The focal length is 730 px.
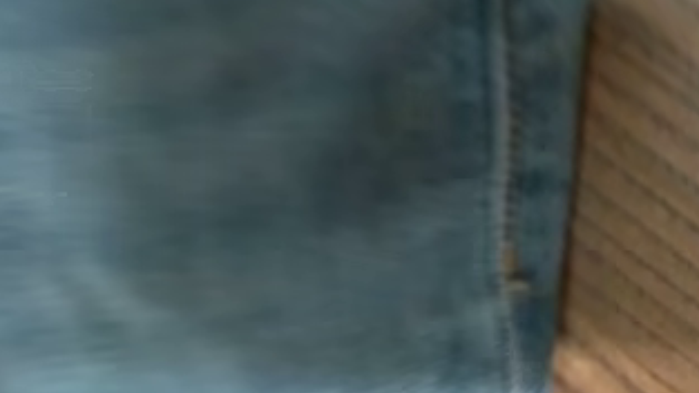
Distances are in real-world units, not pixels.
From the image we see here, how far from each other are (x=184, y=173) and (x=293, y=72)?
3.0 cm

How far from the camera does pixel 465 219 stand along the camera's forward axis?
13.8 cm

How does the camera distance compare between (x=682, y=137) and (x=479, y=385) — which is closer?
(x=682, y=137)

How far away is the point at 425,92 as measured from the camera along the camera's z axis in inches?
5.04

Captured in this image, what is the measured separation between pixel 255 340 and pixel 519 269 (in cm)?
5.9

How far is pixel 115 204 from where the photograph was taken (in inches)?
5.85

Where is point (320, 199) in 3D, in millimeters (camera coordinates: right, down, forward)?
(-5, 1, 140)

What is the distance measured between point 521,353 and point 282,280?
0.173ft

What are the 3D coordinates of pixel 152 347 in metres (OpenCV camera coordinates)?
(-0.044, 0.034, 0.165)

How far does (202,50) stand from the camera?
0.429ft

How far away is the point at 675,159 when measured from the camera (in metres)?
0.13

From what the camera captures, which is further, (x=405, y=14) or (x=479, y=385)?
(x=479, y=385)

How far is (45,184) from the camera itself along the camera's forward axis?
0.15 m

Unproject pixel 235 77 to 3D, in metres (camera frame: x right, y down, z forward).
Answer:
(-0.020, -0.021, 0.132)

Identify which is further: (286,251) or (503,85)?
(286,251)

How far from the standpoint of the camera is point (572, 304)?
14.4 centimetres

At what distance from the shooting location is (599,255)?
0.451ft

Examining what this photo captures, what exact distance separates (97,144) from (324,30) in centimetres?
5.0

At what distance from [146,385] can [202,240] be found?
0.150ft

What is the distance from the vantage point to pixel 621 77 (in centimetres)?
12.2

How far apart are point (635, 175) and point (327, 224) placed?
0.06 meters
